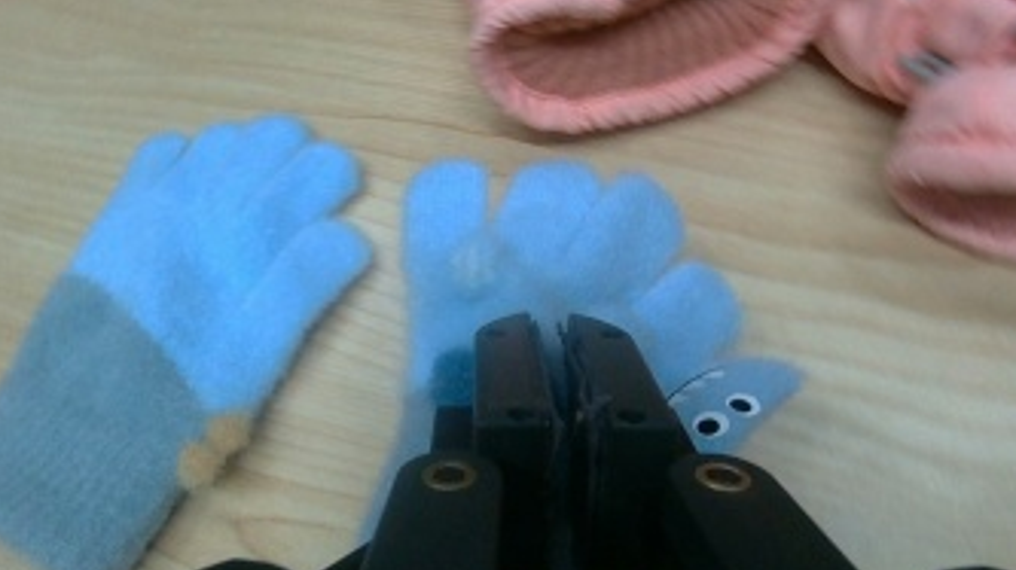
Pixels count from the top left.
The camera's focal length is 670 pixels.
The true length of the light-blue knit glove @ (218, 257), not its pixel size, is 13.0 cm.
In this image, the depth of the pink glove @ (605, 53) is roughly 17.6 cm.
